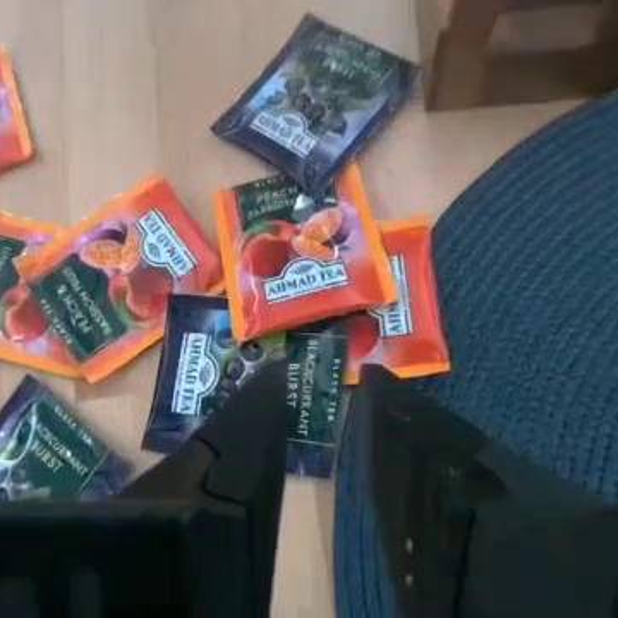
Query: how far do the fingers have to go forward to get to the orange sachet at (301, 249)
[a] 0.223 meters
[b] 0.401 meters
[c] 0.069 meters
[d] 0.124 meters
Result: [d]
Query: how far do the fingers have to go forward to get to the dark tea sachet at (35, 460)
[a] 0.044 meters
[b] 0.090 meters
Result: [b]
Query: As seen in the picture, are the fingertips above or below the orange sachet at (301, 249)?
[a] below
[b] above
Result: [a]
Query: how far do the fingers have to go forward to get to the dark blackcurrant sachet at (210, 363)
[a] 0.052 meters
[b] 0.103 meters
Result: [b]
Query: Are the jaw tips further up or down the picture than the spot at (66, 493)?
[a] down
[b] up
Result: [b]
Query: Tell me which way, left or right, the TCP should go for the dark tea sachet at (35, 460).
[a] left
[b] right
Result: [a]
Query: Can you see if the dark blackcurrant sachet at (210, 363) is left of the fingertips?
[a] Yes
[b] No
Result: [a]
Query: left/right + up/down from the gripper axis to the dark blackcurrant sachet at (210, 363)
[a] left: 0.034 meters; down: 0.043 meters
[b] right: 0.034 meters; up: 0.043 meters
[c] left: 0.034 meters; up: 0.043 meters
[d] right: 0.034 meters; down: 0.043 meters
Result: [a]
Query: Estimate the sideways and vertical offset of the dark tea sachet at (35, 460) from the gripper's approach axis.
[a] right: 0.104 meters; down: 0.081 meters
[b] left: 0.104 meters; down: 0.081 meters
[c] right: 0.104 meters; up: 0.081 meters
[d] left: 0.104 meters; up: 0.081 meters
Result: [b]
